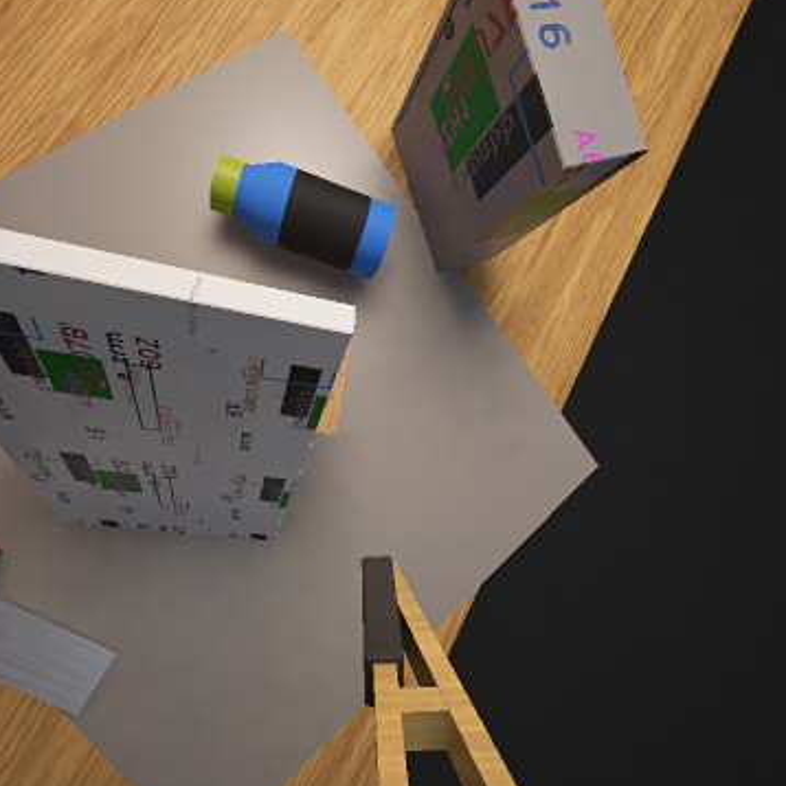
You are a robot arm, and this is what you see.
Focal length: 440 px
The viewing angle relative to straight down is 17 deg.
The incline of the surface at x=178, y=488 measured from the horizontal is 59 deg.
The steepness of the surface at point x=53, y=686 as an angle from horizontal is 0 deg.
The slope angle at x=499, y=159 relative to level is 90 deg.
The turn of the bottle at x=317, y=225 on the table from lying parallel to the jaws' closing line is 17 deg.
